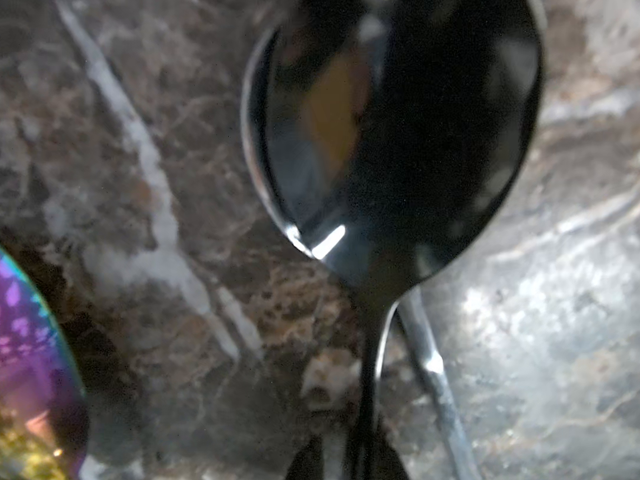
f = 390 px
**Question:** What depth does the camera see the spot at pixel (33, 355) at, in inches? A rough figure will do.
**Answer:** about 3 inches

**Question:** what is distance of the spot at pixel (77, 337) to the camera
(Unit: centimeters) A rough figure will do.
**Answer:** about 9 centimeters

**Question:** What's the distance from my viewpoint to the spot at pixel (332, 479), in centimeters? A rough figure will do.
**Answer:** about 10 centimeters

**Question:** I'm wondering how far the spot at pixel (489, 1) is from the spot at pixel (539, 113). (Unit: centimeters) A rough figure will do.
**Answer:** about 2 centimeters

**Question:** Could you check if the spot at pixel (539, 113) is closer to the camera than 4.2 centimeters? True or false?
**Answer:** false

